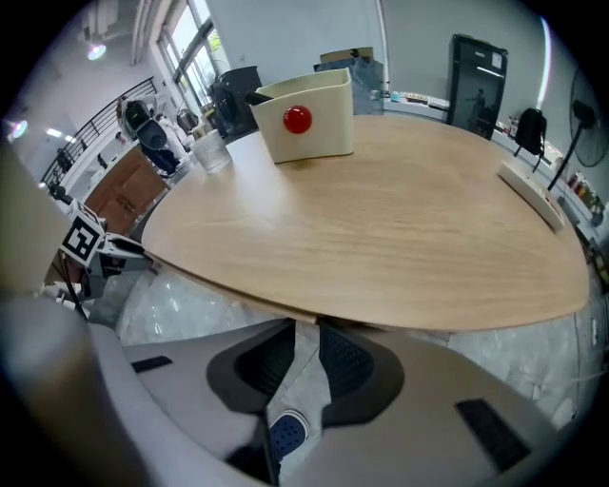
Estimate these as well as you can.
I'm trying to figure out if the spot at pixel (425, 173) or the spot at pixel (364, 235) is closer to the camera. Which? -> The nearer one is the spot at pixel (364, 235).
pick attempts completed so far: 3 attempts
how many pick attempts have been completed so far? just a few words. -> 3 attempts
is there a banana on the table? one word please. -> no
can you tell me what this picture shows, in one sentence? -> a wide-angle view from a gripper looking over a rounded wooden table with a cream container that has a red ball shape on its front, a clear cup nearby, and a cluttered room behind.
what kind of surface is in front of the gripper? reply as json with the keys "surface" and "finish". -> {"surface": "table", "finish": "light wood"}
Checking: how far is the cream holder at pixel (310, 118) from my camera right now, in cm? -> Close to 11.8 cm.
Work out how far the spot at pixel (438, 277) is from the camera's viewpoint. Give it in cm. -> That's 6.5 cm.
